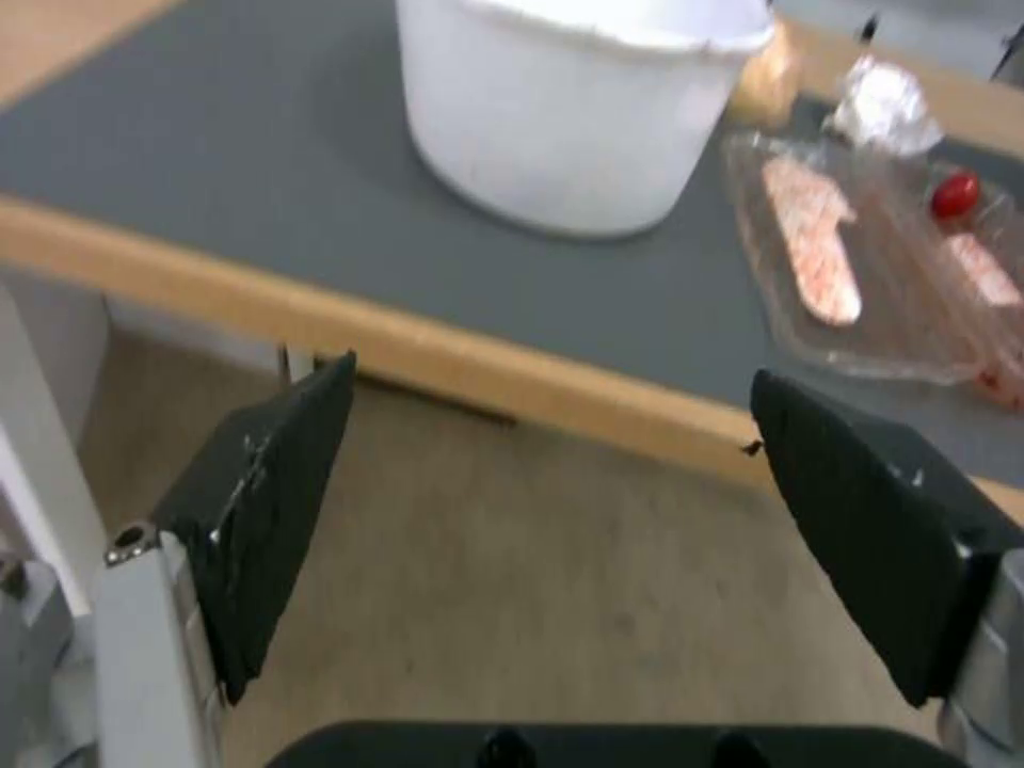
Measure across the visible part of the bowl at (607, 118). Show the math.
Actual size ≈ 17.7 cm
Edge pixels: (406, 118), (719, 118)
Size in the image = 719 - 406 = 313 px
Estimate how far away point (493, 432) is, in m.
1.190
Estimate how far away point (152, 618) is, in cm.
6.3
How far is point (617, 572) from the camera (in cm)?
102.0
